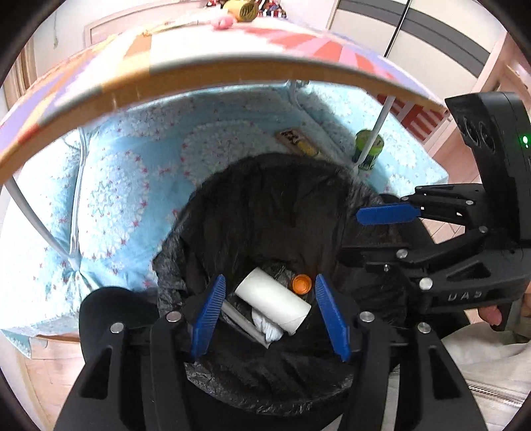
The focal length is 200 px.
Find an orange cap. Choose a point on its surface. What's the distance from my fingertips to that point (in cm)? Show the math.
Where the fingertips would meet: pixel (270, 279), depth ≈ 13.1 cm
Orange cap: pixel (301, 284), depth ≈ 30.9 cm
Forward = object depth − fingertip depth = 30.9 − 13.1 = 17.8 cm
Right of the fingertips ≈ 4.8 cm
Down from the fingertips ≈ 5.6 cm
Total distance = √(forward² + right² + down²) = √(17.8² + 4.8² + 5.6²) = 19.3 cm
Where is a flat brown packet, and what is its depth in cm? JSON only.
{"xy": [299, 143], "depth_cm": 46.1}
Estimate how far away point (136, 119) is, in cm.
39.9
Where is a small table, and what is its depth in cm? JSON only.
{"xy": [212, 70], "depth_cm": 8.1}
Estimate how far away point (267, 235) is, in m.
0.260
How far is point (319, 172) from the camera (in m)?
0.207
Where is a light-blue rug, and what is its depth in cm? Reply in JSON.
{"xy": [116, 199], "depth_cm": 30.4}
